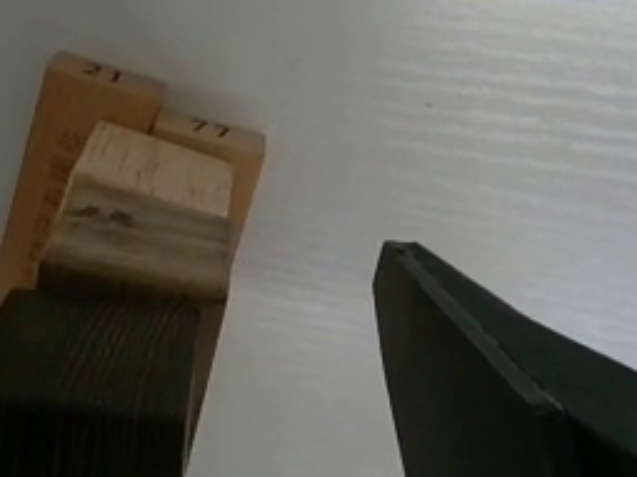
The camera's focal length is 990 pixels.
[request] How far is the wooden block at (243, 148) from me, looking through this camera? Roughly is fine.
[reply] About 210 millimetres.
